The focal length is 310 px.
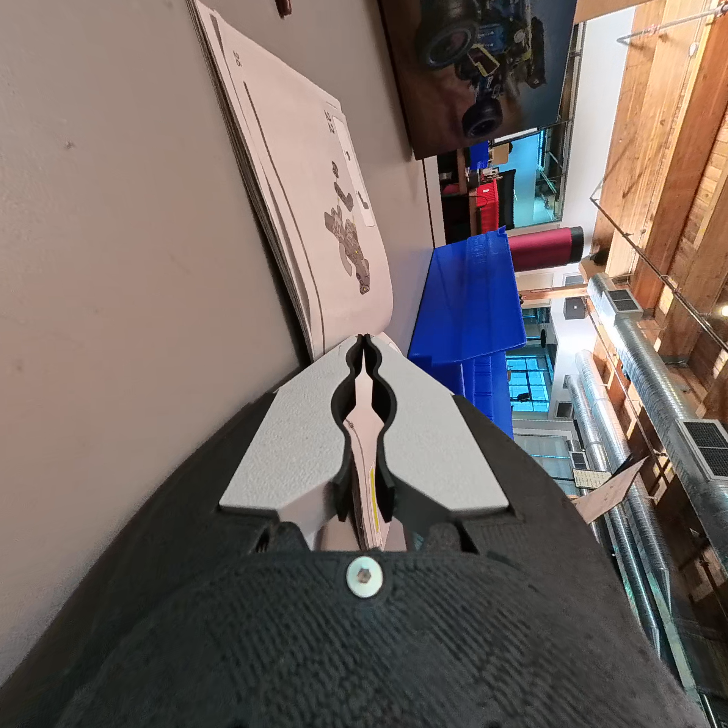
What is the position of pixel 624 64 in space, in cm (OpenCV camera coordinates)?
(423.0, -487.1, 496.4)

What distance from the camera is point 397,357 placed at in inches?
4.43

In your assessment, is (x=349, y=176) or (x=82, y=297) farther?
(x=349, y=176)

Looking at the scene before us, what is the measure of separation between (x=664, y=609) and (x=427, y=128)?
626.3cm

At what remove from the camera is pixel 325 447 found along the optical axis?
0.077 metres

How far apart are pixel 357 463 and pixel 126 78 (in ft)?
0.501

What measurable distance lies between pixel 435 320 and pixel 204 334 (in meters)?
0.272

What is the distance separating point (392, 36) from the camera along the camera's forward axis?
25.6 centimetres

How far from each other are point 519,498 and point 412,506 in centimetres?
2.3

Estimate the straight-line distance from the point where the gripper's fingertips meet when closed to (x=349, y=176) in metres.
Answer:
0.088

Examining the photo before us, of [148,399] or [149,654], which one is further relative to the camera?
[148,399]

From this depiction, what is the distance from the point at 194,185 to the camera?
82mm

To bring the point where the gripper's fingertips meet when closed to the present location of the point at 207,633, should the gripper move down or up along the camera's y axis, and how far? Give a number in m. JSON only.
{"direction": "down", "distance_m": 0.053}

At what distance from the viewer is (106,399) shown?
0.202 feet

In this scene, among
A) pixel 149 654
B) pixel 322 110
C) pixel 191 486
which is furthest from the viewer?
pixel 322 110

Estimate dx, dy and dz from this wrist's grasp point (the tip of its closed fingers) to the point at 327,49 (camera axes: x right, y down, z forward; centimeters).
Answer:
(-1.9, -14.7, 0.5)

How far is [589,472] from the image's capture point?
124.47 inches

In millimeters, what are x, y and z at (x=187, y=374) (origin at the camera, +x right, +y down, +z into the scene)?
(-45, 3, 78)

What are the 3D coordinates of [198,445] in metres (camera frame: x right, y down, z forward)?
(-0.044, 0.021, 0.080)

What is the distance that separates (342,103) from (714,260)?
534.3 cm

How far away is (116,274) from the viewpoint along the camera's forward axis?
2.51 inches

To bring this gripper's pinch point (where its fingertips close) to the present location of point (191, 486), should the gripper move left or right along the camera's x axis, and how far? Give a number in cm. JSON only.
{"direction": "left", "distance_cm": 3.8}

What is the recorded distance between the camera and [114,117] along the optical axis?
64 mm

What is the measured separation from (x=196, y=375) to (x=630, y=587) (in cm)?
719.0

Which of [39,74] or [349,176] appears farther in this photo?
[349,176]

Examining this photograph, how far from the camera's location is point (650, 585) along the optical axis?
4253mm

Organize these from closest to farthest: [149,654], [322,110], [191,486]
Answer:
[149,654] < [191,486] < [322,110]
